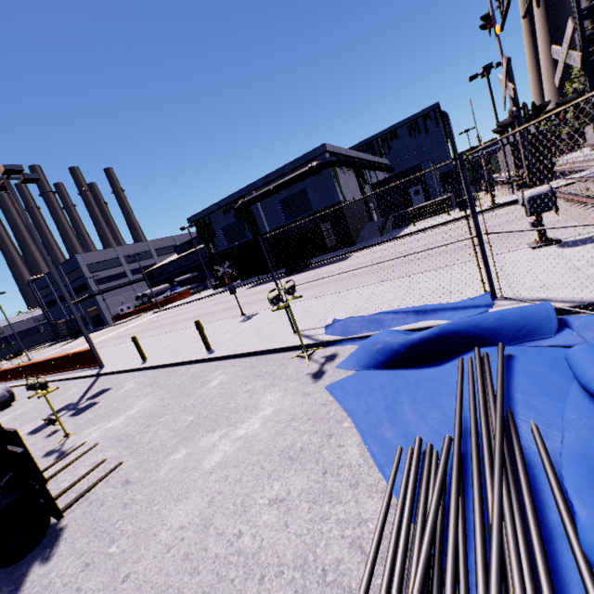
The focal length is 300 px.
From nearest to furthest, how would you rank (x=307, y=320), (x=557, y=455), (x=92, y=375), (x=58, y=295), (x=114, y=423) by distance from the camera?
(x=557, y=455), (x=114, y=423), (x=307, y=320), (x=92, y=375), (x=58, y=295)

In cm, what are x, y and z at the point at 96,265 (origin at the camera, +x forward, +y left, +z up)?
(6131, 4148, 642)

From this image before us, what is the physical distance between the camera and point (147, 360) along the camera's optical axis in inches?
511

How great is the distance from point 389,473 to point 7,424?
49.1 feet

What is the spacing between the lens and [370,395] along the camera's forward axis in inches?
185

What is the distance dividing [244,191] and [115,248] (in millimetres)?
44709

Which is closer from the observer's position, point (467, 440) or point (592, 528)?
point (592, 528)

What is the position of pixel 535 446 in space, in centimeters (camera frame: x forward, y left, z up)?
(287, -230, -145)

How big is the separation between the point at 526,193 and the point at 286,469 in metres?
9.32

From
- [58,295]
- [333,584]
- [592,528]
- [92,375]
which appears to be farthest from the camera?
[58,295]

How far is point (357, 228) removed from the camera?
35531 millimetres

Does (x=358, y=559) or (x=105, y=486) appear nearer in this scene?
(x=358, y=559)

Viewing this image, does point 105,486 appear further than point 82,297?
No

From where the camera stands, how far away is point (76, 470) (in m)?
5.96

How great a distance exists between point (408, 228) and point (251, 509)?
29110 millimetres

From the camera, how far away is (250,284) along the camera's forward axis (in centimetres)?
3438

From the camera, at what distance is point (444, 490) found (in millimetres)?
2826

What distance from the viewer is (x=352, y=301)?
34.0 feet

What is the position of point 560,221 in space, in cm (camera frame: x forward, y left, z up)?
(1187, -1051, 302)

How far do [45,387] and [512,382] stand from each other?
967 centimetres

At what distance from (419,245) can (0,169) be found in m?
21.3

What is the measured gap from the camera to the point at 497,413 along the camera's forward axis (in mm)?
3186

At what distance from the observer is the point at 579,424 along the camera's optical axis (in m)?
2.80
